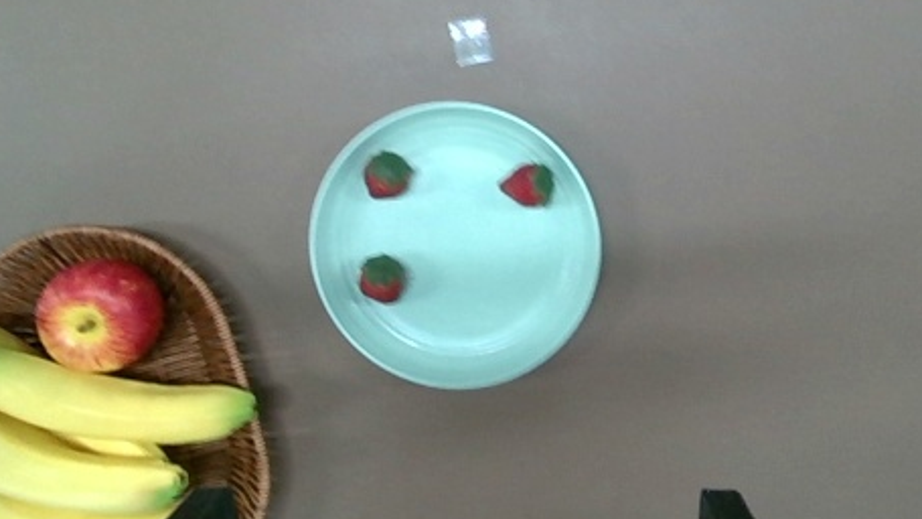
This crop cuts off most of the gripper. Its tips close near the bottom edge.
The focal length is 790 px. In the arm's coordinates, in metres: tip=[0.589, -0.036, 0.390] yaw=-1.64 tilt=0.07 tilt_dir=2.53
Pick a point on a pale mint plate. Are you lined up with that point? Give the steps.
Pale mint plate: pixel (497, 297)
Where the gripper would land: (525, 214)
Error right in the picture ≈ -0.021 m
Error up in the picture ≈ -0.059 m
Picture right, in the arm's axes = (cos(yaw), sin(yaw)) = (cos(-1.64), sin(-1.64)) = (-0.069, -0.998)
Picture up, in the arm's axes = (-sin(yaw), cos(yaw)) = (0.998, -0.069)
Move = error right × picture right + error up × picture up = -0.021 × (-0.069, -0.998) + (-0.059) × (0.998, -0.069) = (-0.057, 0.025) m
Target = tip + move = (0.589, -0.036) + (-0.057, 0.025) = (0.532, -0.011) m
Length of the move = √((-0.057)² + 0.025²) = 0.062 m
Lined up (within 0.02 m)? 0.062 ≥ 0.02, so no
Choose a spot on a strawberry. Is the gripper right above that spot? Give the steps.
Strawberry: pixel (527, 185)
Where the gripper would land: (525, 214)
Error right in the picture ≈ 0.002 m
Error up in the picture ≈ 0.023 m
Picture right, in the arm's axes = (cos(yaw), sin(yaw)) = (cos(-1.64), sin(-1.64)) = (-0.069, -0.998)
Picture up, in the arm's axes = (-sin(yaw), cos(yaw)) = (0.998, -0.069)
Move = error right × picture right + error up × picture up = 0.002 × (-0.069, -0.998) + 0.023 × (0.998, -0.069) = (0.023, -0.004) m
Target = tip + move = (0.589, -0.036) + (0.023, -0.004) = (0.612, -0.040) m
Length of the move = √(0.023² + (-0.004)²) = 0.023 m
Lined up (within 0.02 m)? 0.023 ≥ 0.02, so no
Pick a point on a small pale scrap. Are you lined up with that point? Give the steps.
Small pale scrap: pixel (469, 33)
Where the gripper would land: (525, 214)
Error right in the picture ≈ -0.037 m
Error up in the picture ≈ 0.126 m
Picture right, in the arm's axes = (cos(yaw), sin(yaw)) = (cos(-1.64), sin(-1.64)) = (-0.069, -0.998)
Picture up, in the arm's axes = (-sin(yaw), cos(yaw)) = (0.998, -0.069)
Move = error right × picture right + error up × picture up = -0.037 × (-0.069, -0.998) + 0.126 × (0.998, -0.069) = (0.128, 0.028) m
Target = tip + move = (0.589, -0.036) + (0.128, 0.028) = (0.717, -0.008) m
Length of the move = √(0.128² + 0.028²) = 0.131 m
Lined up (within 0.02 m)? 0.131 ≥ 0.02, so no
